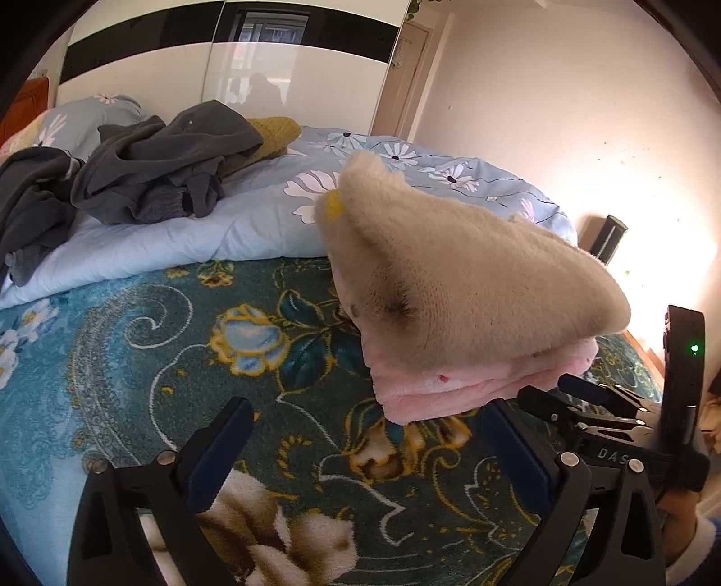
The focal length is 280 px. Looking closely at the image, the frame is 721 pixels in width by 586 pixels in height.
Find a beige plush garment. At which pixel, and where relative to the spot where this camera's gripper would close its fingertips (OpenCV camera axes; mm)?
(455, 279), offset (43, -51, -6)

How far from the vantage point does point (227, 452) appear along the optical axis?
82 mm

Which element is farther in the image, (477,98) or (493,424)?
(477,98)

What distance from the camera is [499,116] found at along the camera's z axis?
1458 mm

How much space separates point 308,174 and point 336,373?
343 millimetres

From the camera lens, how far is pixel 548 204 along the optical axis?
1.913ft

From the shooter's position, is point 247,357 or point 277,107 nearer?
point 247,357

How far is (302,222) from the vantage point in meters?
0.322

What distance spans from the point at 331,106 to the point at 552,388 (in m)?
1.643

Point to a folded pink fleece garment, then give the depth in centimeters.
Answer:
(451, 387), 20.1 centimeters

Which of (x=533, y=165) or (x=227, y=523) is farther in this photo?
(x=533, y=165)

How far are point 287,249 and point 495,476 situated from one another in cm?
31.6

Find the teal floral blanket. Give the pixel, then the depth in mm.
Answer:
(135, 342), 193 mm

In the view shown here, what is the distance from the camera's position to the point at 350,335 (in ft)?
0.859

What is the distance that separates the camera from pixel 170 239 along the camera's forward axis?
252 mm

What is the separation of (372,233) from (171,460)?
0.137m

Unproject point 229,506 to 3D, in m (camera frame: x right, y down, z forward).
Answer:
(-0.084, 0.120, 0.129)

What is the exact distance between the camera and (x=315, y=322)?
26.6cm

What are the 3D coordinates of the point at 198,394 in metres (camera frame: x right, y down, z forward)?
(-0.128, 0.061, 0.181)

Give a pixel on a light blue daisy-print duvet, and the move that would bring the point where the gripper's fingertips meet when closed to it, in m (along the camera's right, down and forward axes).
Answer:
[253, 216], offset (-0.133, -0.153, 0.171)

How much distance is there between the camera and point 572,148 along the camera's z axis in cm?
113.2
